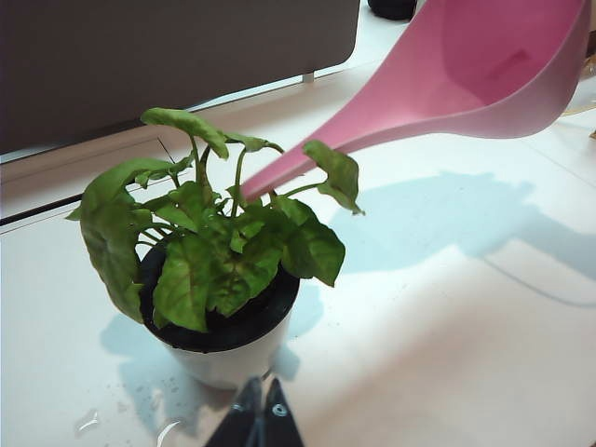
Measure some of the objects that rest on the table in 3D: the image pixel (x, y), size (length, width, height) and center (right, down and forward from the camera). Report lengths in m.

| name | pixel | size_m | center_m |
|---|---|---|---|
| green potted plant | [214, 277] | [0.398, 0.176, 0.275] | [-0.085, -0.041, 0.415] |

